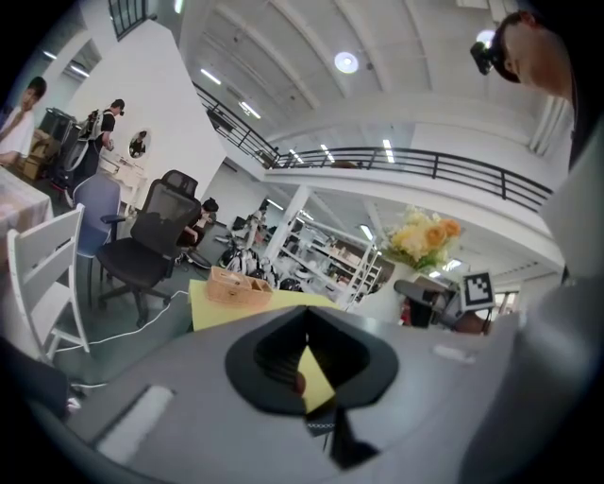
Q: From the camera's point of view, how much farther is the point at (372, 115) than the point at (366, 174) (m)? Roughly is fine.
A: 0.8
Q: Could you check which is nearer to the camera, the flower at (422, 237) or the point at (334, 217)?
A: flower at (422, 237)
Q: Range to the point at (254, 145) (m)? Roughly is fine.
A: 4.6
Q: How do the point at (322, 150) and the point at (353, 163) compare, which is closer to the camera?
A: point at (353, 163)
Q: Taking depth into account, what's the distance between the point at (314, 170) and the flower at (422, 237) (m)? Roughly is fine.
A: 3.5
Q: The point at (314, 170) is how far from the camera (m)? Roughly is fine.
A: 3.3
